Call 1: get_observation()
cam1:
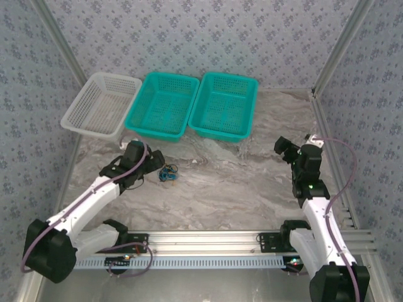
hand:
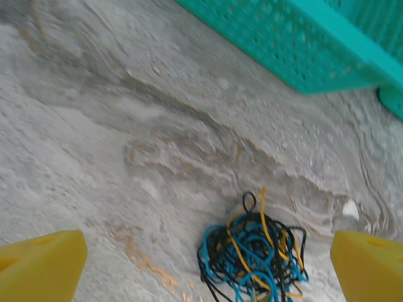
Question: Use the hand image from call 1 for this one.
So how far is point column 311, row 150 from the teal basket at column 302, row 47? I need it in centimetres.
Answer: ~10.5 cm.

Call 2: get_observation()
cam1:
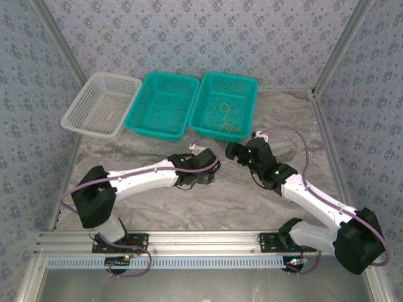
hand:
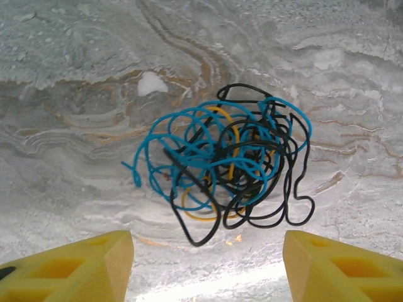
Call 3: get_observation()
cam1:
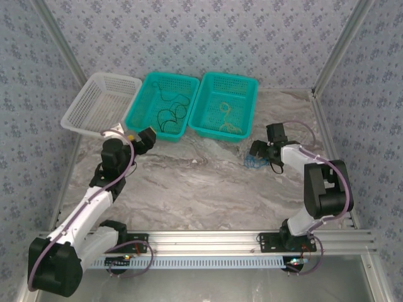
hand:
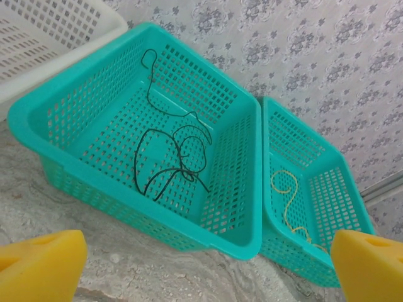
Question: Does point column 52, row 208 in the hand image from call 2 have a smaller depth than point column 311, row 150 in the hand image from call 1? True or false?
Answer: True.

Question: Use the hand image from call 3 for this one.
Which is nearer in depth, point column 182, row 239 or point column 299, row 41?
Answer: Point column 182, row 239.

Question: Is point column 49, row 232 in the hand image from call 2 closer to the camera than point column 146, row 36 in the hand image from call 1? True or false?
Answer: True.

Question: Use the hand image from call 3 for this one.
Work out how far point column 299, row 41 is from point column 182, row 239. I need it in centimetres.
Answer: ~42.5 cm.

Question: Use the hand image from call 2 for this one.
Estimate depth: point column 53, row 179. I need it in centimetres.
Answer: ~17.4 cm.

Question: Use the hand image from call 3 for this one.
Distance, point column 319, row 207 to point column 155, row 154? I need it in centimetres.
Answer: ~38.3 cm.

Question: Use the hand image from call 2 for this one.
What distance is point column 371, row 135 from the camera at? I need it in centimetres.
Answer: ~18.1 cm.

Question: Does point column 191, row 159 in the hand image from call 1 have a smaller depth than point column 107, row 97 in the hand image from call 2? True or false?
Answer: False.

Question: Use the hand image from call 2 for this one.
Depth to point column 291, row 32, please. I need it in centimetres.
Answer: ~18.4 cm.

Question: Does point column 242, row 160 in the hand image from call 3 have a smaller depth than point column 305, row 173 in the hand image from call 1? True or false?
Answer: False.

